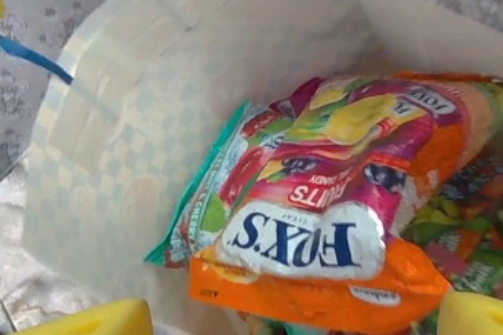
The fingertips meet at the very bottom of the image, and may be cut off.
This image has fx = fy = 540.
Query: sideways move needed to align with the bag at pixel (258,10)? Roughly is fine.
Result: That's 2 cm left.
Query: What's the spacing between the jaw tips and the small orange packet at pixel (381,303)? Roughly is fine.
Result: My estimate: 14 cm.
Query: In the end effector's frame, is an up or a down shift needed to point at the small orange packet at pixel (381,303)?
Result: It's down in the gripper's frame.
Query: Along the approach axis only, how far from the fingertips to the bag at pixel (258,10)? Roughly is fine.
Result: 27 cm.
